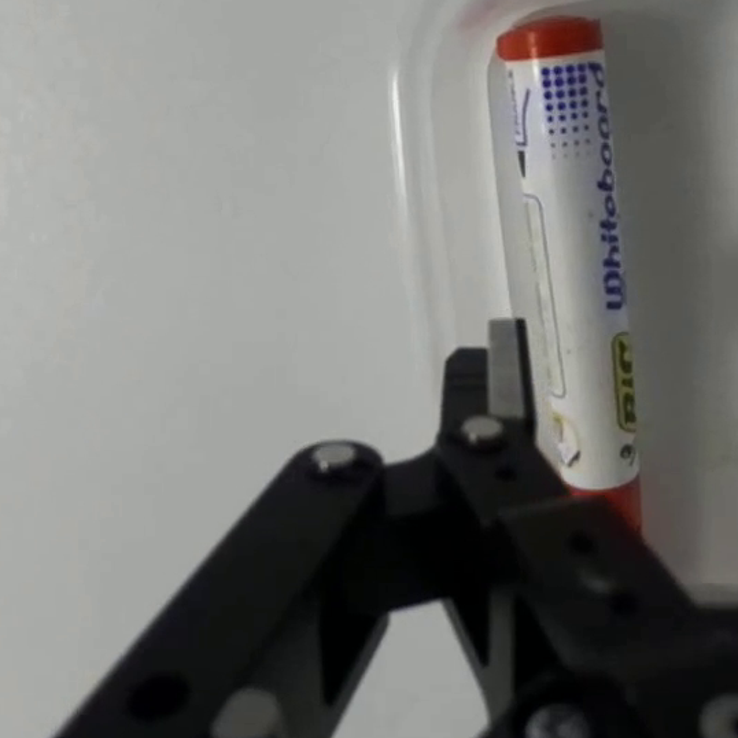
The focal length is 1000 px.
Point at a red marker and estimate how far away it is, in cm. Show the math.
Position in the image: (576, 239)
Endpoints: (534, 279), (622, 270)
Size in the image = √((622 − 534)² + (279 − 270)²) = 88 px
Actual size ≈ 1.8 cm
Depth = focal length × actual size / size in the image = 1000 × 1.8 / 88 = 20.5 cm
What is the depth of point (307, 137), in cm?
21.2
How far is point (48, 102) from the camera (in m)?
0.210
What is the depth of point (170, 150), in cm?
21.2
